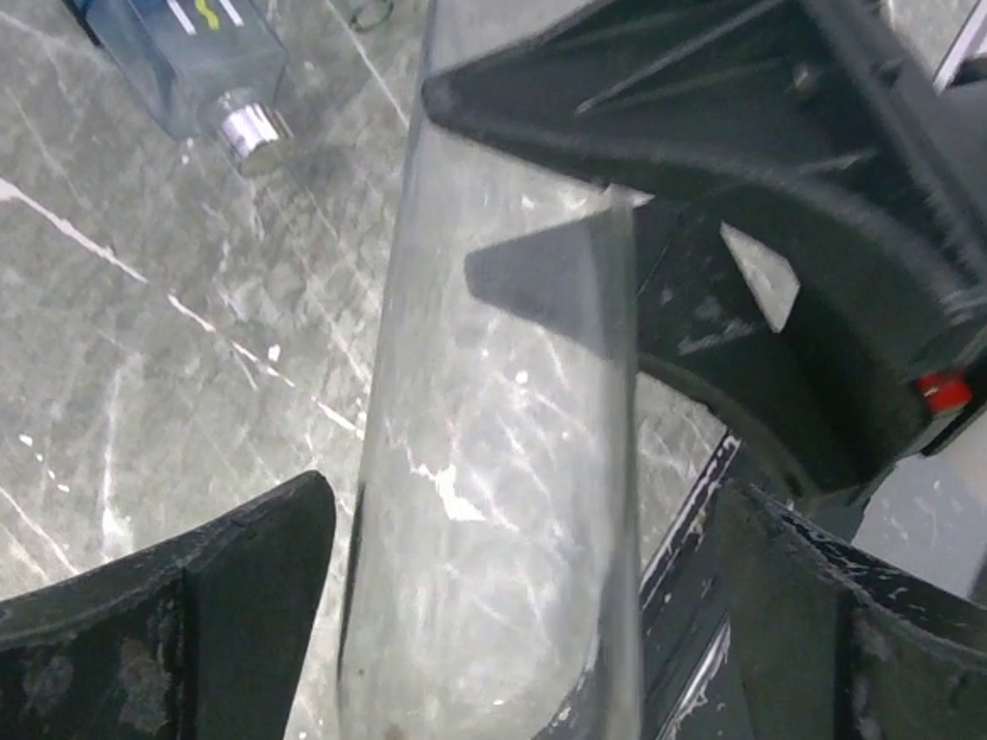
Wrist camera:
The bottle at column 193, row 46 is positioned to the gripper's left.
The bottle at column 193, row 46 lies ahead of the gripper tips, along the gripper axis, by 10.4 inches.
